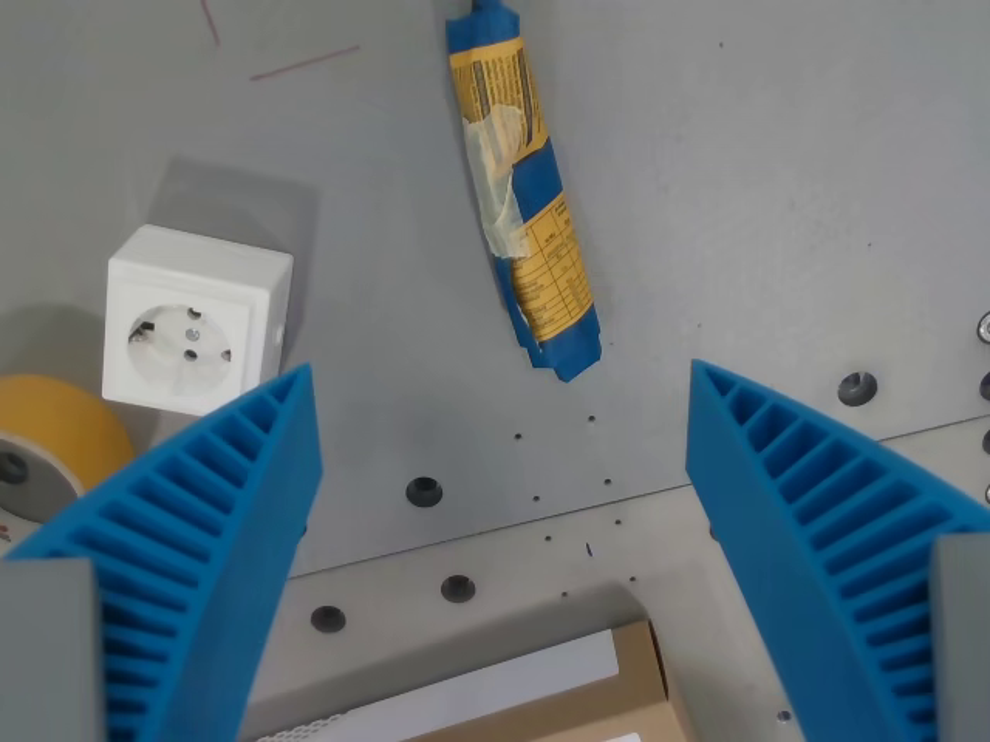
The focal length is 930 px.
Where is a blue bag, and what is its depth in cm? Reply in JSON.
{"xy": [526, 201], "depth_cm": 37.0}
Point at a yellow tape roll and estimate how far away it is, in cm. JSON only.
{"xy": [47, 449], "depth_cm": 39.2}
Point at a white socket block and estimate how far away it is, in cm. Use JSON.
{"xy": [194, 317], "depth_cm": 38.2}
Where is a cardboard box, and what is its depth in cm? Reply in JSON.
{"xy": [526, 696], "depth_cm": 47.4}
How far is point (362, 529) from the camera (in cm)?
46.8
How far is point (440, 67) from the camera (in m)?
0.38
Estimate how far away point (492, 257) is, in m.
0.41
